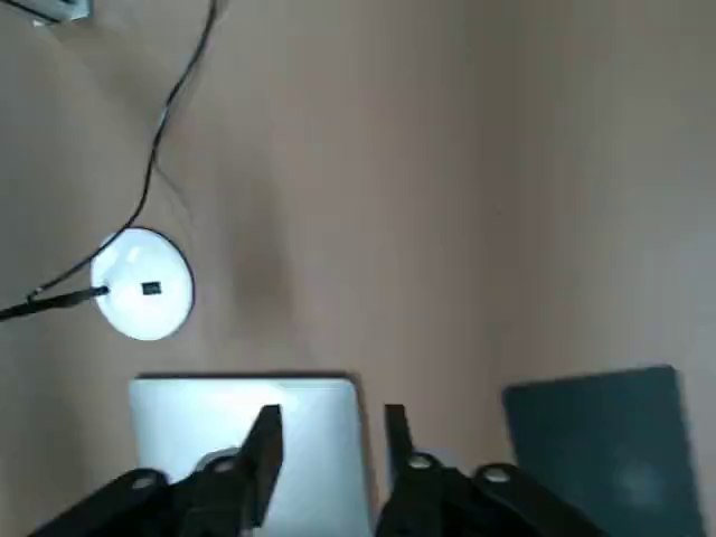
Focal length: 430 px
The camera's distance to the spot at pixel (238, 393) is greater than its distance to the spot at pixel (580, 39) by 5.5 inches.
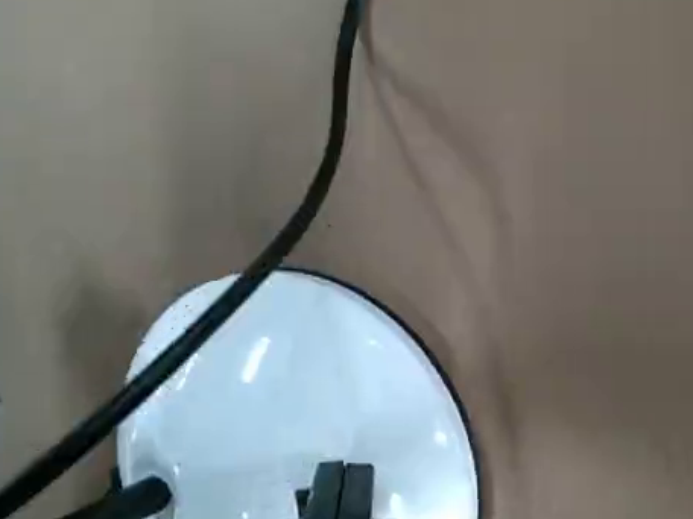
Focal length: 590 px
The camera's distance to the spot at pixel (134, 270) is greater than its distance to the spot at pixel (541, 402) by 2.8 inches.
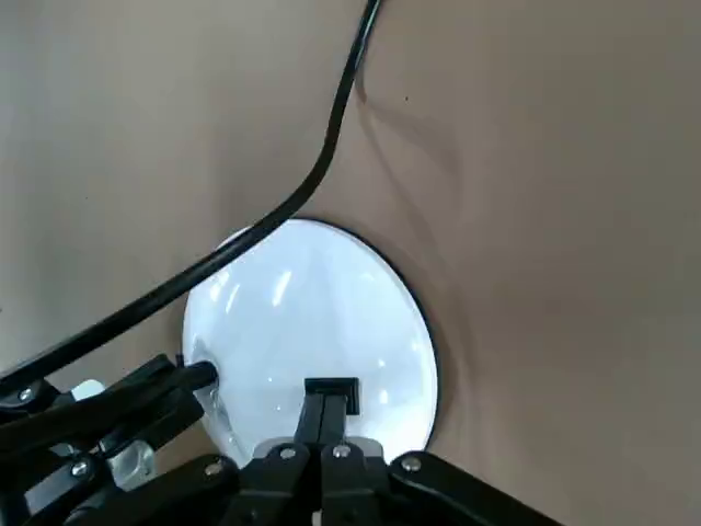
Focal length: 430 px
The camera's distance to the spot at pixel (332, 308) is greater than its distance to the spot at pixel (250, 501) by 4.2 inches.
